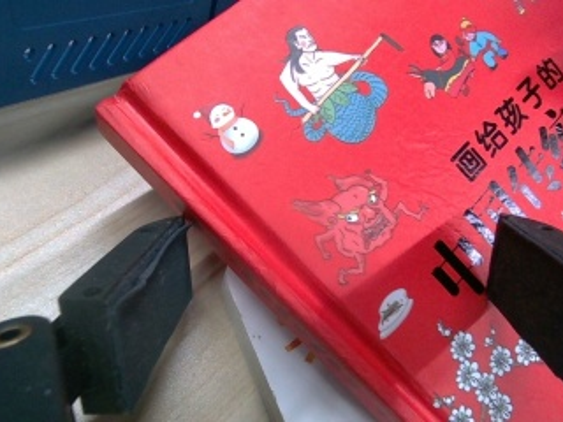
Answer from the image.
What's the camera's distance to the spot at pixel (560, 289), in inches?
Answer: 3 in.
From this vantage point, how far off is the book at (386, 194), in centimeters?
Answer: 9 cm.
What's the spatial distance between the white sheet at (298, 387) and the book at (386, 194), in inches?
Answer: 2 in.
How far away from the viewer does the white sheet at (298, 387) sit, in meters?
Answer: 0.10 m.
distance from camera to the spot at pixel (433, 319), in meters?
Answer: 0.09 m.
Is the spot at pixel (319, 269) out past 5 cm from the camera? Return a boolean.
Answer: True
